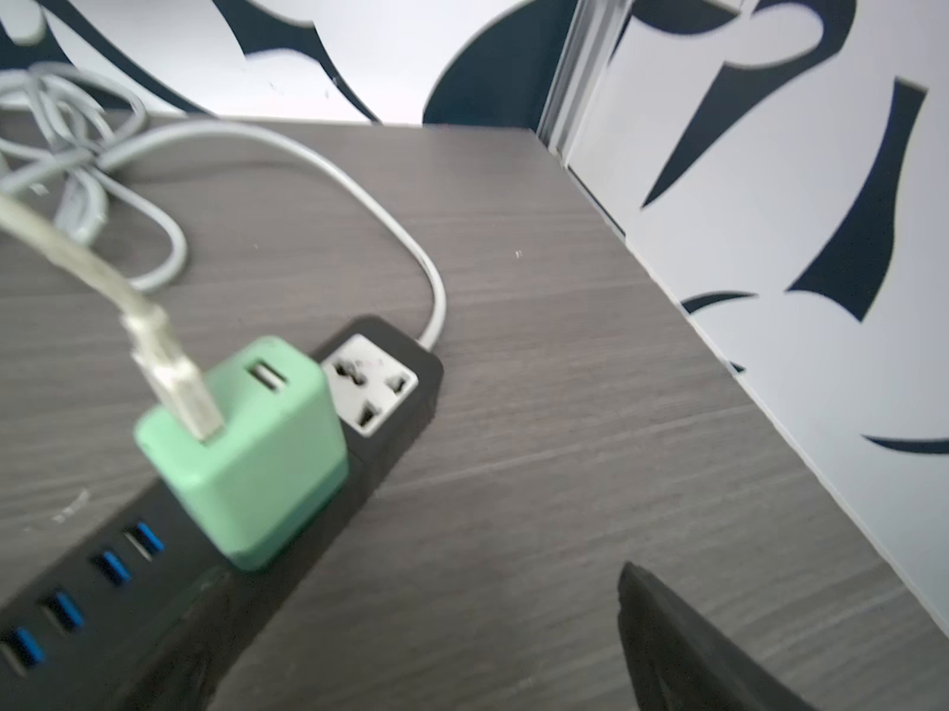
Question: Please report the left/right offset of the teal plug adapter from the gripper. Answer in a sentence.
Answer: The arm's lateral step to align the jaws with the teal plug adapter is 0.046 m to the left.

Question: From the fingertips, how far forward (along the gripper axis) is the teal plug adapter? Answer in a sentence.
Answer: The forward distance from the fingertips along the gripper's axis to the teal plug adapter is 0.012 m.

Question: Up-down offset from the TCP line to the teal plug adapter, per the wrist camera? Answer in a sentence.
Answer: Aligning the fingers with the teal plug adapter, as seen in the wrist camera, takes a vertical move of 0.018 m up.

